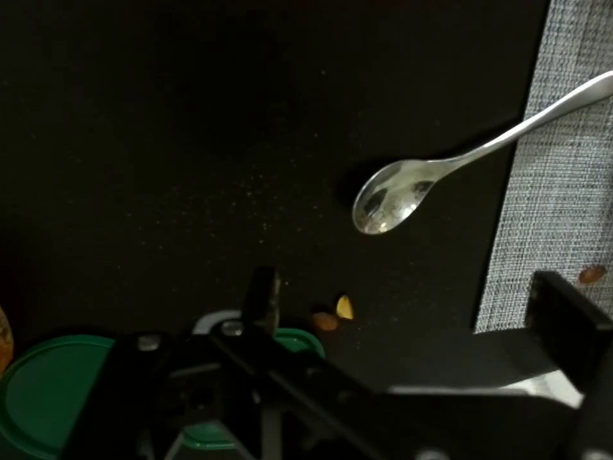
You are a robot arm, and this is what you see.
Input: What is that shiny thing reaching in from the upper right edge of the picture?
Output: A metal spoon
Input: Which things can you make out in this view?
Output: A spoon, a grey placemat, some nuts, crumbs, green round items and parts of a black gripper on a dark surface.
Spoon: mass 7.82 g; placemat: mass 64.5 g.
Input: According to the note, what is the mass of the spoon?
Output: 7.82 g
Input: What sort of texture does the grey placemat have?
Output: A woven, crosshatched texture
Input: How far into the scene is the yellow fragment at (344, 307), counting from the camera?
Output: 27.9cm
